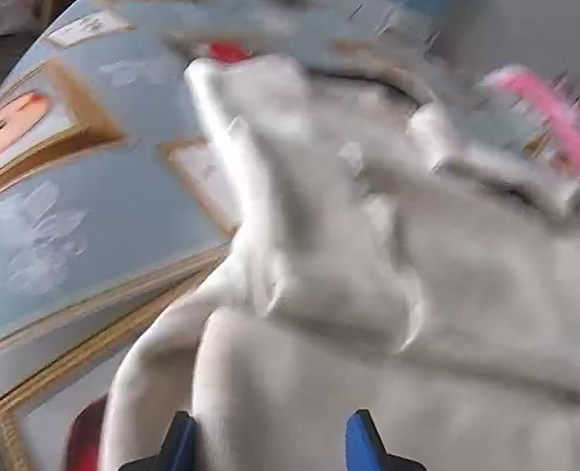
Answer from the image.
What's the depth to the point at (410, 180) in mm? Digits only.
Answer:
285
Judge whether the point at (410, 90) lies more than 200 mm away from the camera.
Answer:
Yep.
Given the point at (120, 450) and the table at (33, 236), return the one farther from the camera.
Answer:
table at (33, 236)
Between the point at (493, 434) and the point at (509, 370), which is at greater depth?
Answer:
point at (509, 370)
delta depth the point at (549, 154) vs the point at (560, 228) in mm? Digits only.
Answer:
168
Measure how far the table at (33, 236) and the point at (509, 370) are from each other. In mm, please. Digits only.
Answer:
222
